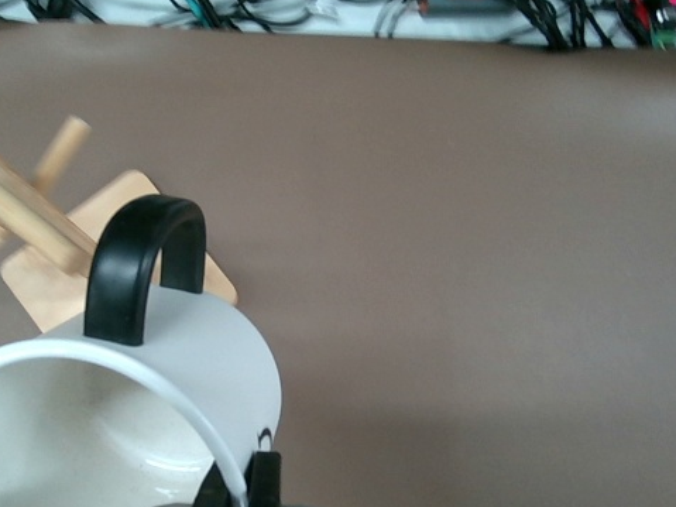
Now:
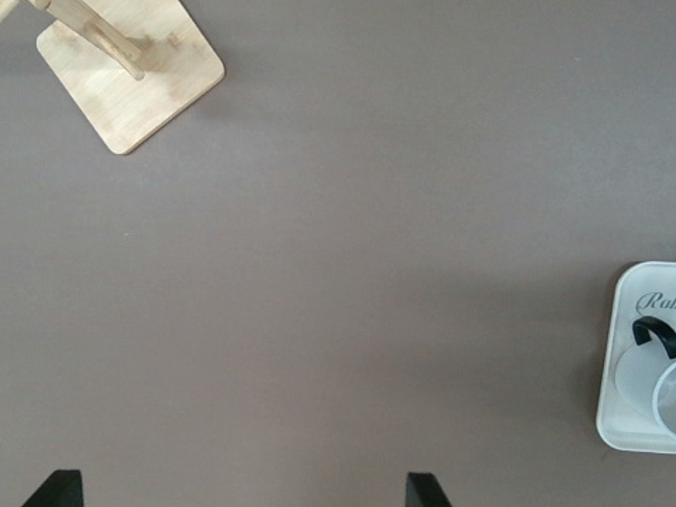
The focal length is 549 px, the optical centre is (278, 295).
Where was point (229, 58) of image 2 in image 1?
[242, 282]
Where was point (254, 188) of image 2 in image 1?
[280, 438]
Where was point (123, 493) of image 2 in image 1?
out of view
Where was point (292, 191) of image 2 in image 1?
[328, 439]
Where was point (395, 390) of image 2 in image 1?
out of view
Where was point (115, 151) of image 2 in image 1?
hidden
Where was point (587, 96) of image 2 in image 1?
[650, 312]
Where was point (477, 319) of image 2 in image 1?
out of view
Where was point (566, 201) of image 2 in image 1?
[654, 432]
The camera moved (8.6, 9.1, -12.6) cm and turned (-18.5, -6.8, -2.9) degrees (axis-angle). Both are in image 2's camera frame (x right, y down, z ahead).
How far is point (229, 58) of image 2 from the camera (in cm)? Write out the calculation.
Match in image 1: (242, 282)
Lens distortion: small
Without the rotation = (242, 282) rotated by (18.5, 6.8, 2.9) degrees = (313, 96)
Parallax in x = 313 − 229 = 84 px
Pixels from centre = 313 − 278 = 35 px
Depth = (focal length × move right − pixels from centre × move ahead) / parallax = (549 × 8.6 − 35 × (-12.6)) / 84 = (4721.4 − (-441)) / 84 = 5162.4 / 84 = 61.5 cm
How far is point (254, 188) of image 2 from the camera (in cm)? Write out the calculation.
Match in image 1: (280, 438)
Lens distortion: small
Without the rotation = (280, 438) rotated by (18.5, 6.8, 2.9) degrees = (342, 259)
Parallax in x = 342 − 254 = 88 px
Pixels from centre = 342 − 278 = 64 px
Depth = (focal length × move right − pixels from centre × move ahead) / parallax = (549 × 8.6 − 64 × (-12.6)) / 88 = (4721.4 − (-806.4)) / 88 = 5527.8 / 88 = 62.8 cm
